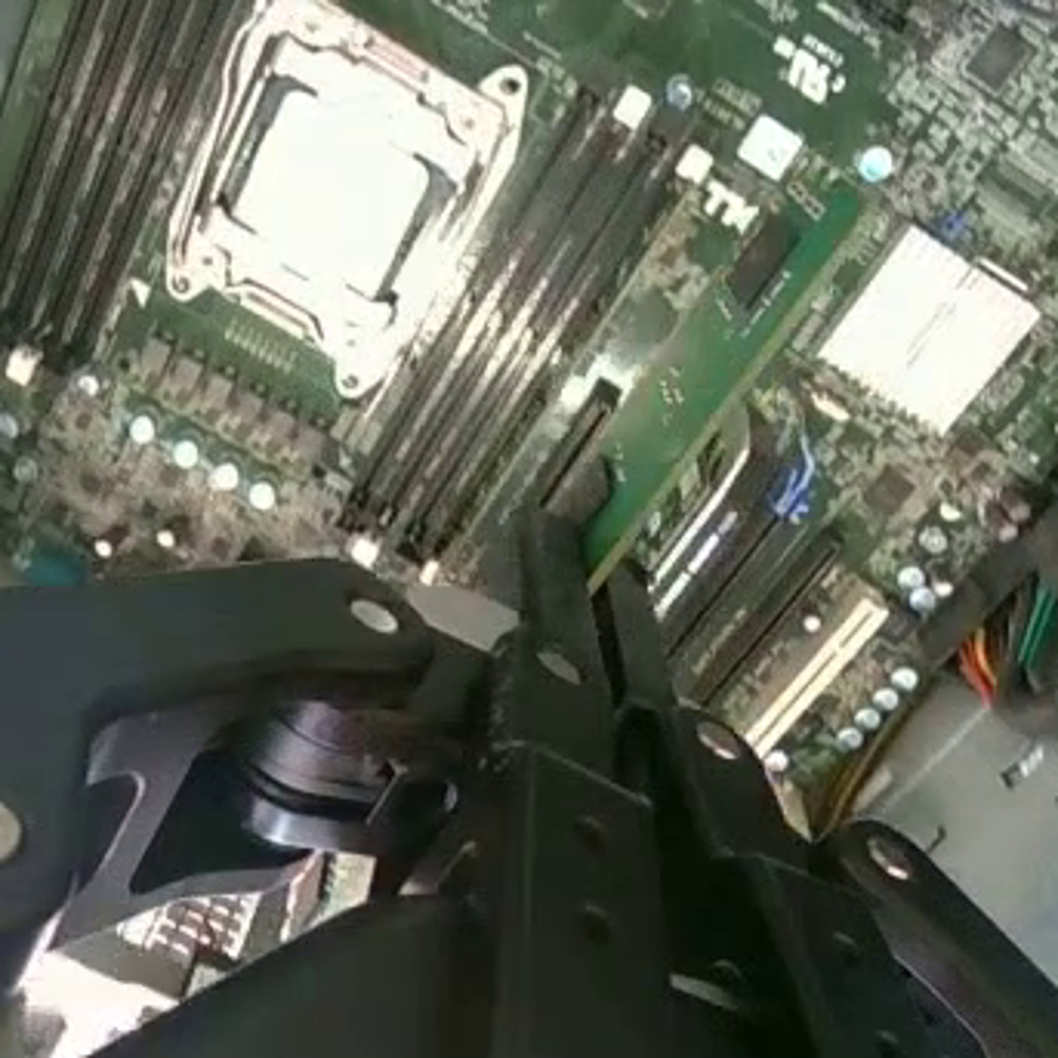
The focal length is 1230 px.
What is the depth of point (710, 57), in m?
0.309
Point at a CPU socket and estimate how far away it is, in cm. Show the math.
Pixel: (347, 174)
Edge pixels: (256, 312), (408, 50)
Span in the image = √((408 - 256)² + (312 - 50)²) = 303 px
Physical span ≈ 8.2 cm
Depth = focal length × physical span / span in the image = 1230 × 8.2 / 303 = 33.3 cm
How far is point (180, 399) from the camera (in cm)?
37.1
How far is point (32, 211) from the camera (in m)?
0.346
